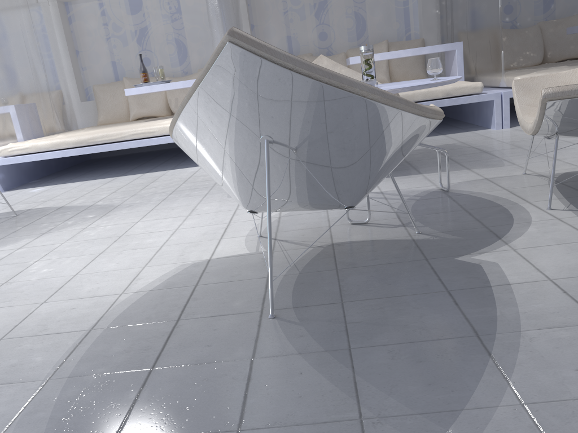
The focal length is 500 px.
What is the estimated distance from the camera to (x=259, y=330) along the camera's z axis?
1.31 m

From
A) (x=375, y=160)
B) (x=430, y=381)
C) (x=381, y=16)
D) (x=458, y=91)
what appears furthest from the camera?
(x=381, y=16)

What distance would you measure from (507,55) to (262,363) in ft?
18.3

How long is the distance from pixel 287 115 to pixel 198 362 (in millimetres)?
661

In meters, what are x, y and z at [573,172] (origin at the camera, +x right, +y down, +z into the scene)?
(1.39, -0.21, 2.44)

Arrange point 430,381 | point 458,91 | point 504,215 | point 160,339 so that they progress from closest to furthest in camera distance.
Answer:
1. point 430,381
2. point 160,339
3. point 504,215
4. point 458,91

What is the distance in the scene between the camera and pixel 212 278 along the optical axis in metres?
1.72

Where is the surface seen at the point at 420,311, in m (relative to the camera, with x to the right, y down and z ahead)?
(0.34, 0.25, 1.29)

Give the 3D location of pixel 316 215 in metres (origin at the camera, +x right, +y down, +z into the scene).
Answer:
(0.13, 0.00, 2.32)

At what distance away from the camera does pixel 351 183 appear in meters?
1.48

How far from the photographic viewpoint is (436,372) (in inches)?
40.5

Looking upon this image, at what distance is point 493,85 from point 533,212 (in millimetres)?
2714

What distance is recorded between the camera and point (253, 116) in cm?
133

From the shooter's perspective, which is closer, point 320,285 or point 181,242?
point 320,285

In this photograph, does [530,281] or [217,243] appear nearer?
[530,281]

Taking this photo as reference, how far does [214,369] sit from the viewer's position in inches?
45.6

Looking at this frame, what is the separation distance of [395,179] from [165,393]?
6.73 feet

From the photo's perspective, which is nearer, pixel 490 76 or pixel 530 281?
pixel 530 281

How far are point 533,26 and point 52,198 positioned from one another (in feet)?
17.6

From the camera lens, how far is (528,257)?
1.53m

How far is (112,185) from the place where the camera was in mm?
3994

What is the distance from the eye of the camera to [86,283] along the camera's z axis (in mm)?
1839

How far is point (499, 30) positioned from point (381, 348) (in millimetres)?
3604
